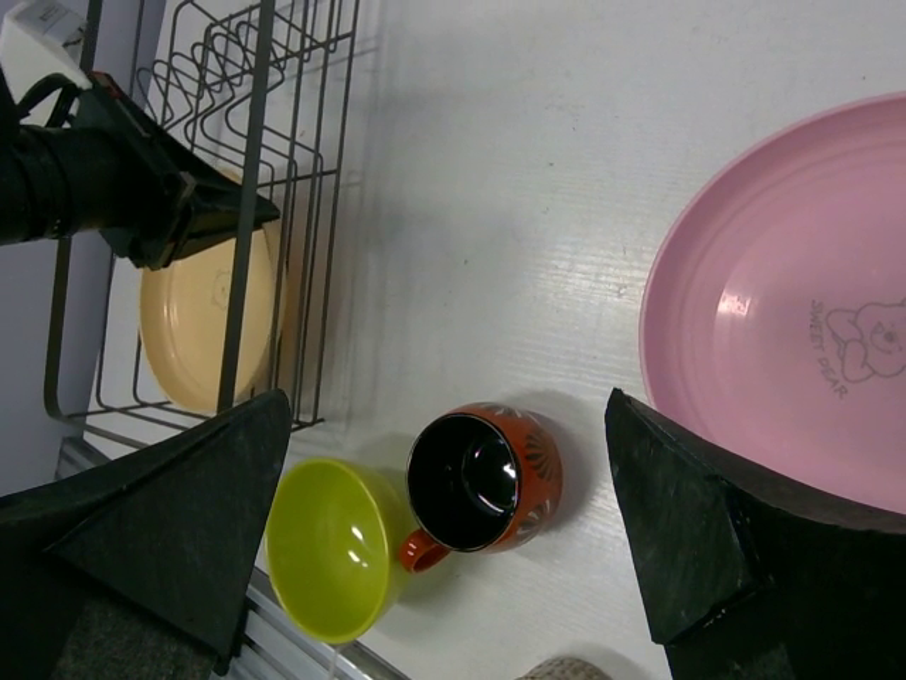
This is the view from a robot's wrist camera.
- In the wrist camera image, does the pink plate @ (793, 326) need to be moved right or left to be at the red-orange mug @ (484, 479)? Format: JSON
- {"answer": "left"}
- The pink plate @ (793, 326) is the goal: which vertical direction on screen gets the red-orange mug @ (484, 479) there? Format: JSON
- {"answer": "up"}
